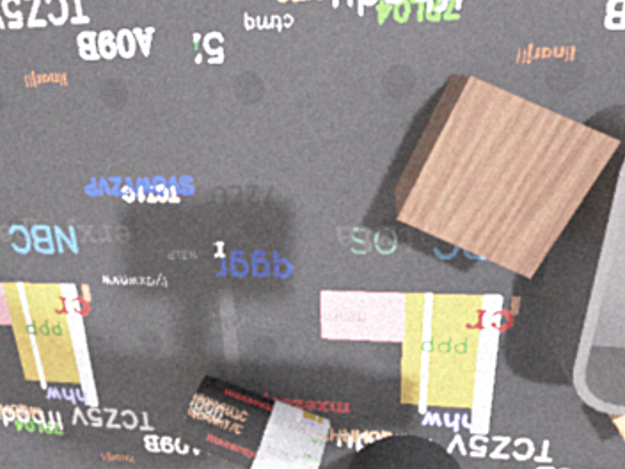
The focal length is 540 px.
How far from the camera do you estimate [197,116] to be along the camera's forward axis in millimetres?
219

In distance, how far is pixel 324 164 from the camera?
219 millimetres

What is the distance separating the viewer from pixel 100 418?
0.271 meters

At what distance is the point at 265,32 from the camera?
8.16 inches

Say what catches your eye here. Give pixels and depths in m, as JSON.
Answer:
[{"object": "block", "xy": [498, 173], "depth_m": 0.167}, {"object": "battery", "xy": [254, 432], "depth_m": 0.225}]

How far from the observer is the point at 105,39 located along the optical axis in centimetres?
21.5

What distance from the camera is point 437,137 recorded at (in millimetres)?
169

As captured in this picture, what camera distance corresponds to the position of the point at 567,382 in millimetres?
233

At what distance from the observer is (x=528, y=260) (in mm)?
173
